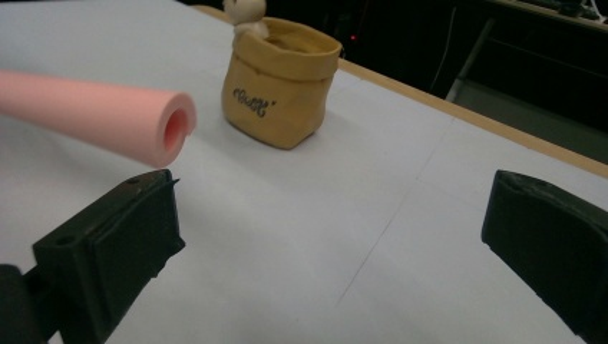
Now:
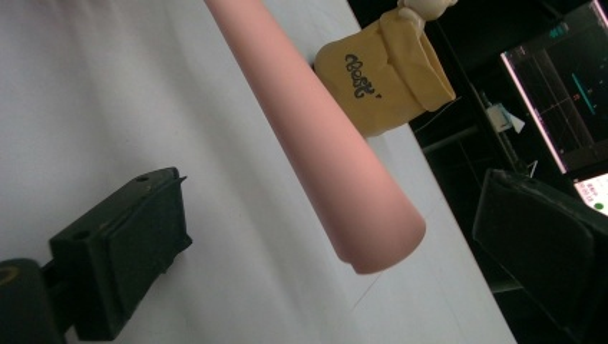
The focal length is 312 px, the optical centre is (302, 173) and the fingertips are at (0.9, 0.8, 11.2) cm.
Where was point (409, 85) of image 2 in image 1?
[283, 76]
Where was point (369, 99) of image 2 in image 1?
[270, 111]
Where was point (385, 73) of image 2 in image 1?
[262, 83]
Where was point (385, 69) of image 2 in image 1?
[259, 80]
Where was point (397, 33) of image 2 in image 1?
[246, 48]
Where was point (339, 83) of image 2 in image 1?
[244, 117]
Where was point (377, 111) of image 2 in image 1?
[284, 114]
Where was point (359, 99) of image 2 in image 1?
[264, 117]
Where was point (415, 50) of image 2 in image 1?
[264, 50]
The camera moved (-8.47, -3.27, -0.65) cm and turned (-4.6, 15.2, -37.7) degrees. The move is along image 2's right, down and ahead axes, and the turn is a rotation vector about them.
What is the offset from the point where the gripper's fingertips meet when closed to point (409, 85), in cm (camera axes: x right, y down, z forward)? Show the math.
Same point in image 1: (283, 76)
Lens distortion: small
Corrected for the turn = (283, 76) rotated by (4.6, -15.2, 37.7) degrees = (278, 29)
Parallax in x = 278 − 409 = -131 px
Pixels from centre = 278 − 302 = -24 px
Depth = (focal length × move right − pixels from centre × move ahead) ÷ parallax = (312 × (-8.47) − (-24) × (-0.65)) ÷ (-131) = (-2642.64 − 15.6) ÷ (-131) = -2658.24 ÷ (-131) = 20.3 cm
Right of the camera = (x − centre x) × depth ÷ focal length = (409 − 302) × 20.3 ÷ 312 = 7.0 cm
Down from the camera = (y − centre y) × depth ÷ focal length = (85 − 173) × 20.3 ÷ 312 = -5.7 cm
Offset = (right, down, depth) − fingertips = (7.0, -5.7, 20.3) − (0.9, 0.8, 11.2) = (6.1, -6.5, 9.1) cm
Between the fingers? no
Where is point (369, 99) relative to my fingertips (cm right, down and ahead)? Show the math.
Same point in image 1: (270, 111)
Lens distortion: small
Corrected for the turn = (270, 111) rotated by (4.6, -15.2, 37.7) degrees = (244, 48)
Parallax in x = 244 − 369 = -125 px
Pixels from centre = 244 − 302 = -58 px
Depth = (focal length × move right − pixels from centre × move ahead) ÷ parallax = (312 × (-8.47) − (-58) × (-0.65)) ÷ (-125) = (-2642.64 − 37.7) ÷ (-125) = -2680.34 ÷ (-125) = 21.4 cm
Right of the camera = (x − centre x) × depth ÷ focal length = (369 − 302) × 21.4 ÷ 312 = 4.6 cm
Down from the camera = (y − centre y) × depth ÷ focal length = (99 − 173) × 21.4 ÷ 312 = -5.1 cm
Offset = (right, down, depth) − fingertips = (4.6, -5.1, 21.4) − (0.9, 0.8, 11.2) = (3.7, -5.9, 10.2) cm
Between the fingers? no
